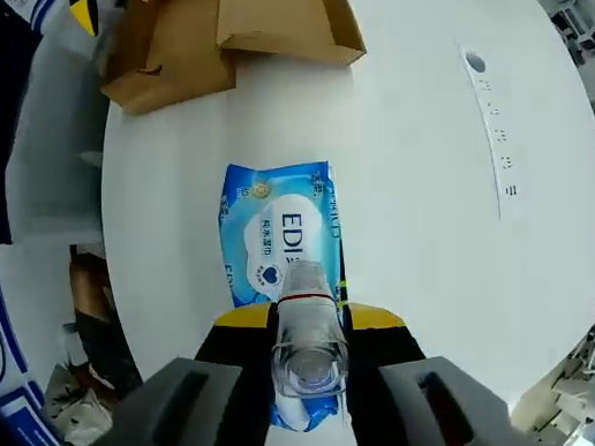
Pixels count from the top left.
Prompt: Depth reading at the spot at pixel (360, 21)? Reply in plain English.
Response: The range from the camera to the spot at pixel (360, 21) is 0.252 m.

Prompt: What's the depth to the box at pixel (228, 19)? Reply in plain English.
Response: The range from the camera to the box at pixel (228, 19) is 0.176 m.

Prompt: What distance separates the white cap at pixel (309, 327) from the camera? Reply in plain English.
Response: The range from the camera to the white cap at pixel (309, 327) is 0.087 m.

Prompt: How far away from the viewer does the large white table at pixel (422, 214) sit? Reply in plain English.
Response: Relative to the camera, the large white table at pixel (422, 214) sits at a depth of 0.257 m.

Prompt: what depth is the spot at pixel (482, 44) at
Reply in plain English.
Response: As far as I can tell, the spot at pixel (482, 44) is 0.242 m from the camera.

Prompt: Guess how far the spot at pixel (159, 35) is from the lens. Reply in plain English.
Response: From the lens, the spot at pixel (159, 35) is about 0.258 m away.

